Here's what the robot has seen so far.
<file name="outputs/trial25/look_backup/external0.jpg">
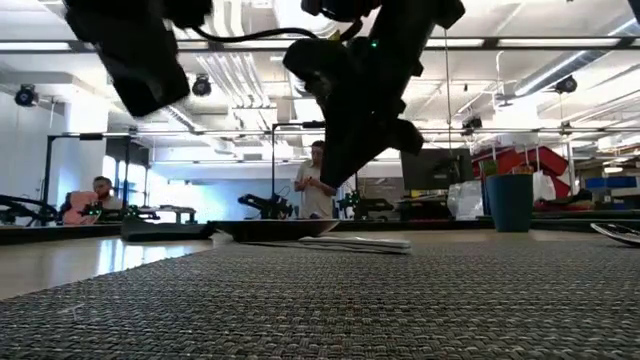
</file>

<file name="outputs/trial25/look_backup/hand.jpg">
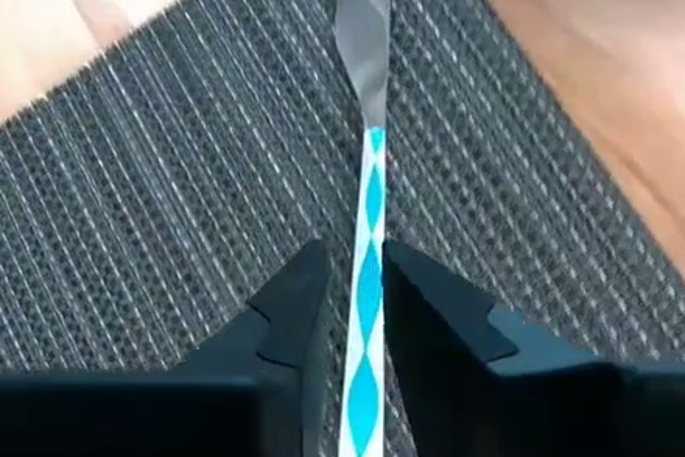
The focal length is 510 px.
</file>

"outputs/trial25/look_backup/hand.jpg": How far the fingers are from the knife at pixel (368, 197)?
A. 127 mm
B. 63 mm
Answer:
B.
